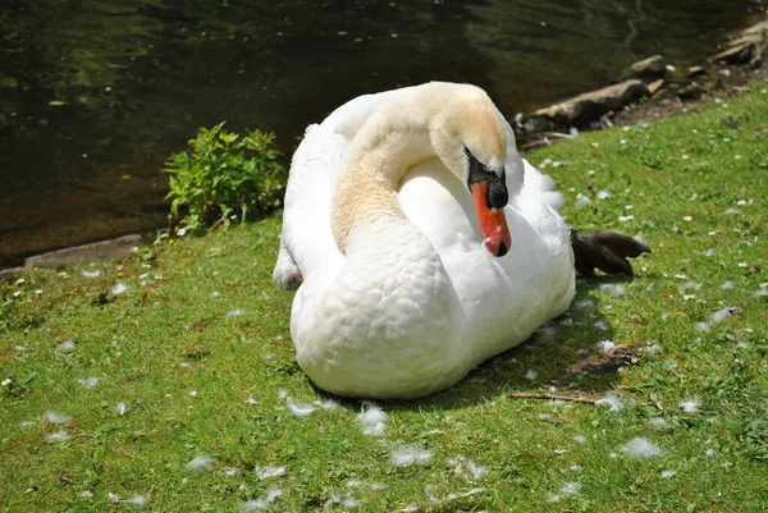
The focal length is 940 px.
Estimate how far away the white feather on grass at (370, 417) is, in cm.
457.0
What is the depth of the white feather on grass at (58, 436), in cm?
476.4
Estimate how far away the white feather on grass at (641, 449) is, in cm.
417.6
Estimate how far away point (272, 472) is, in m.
4.227
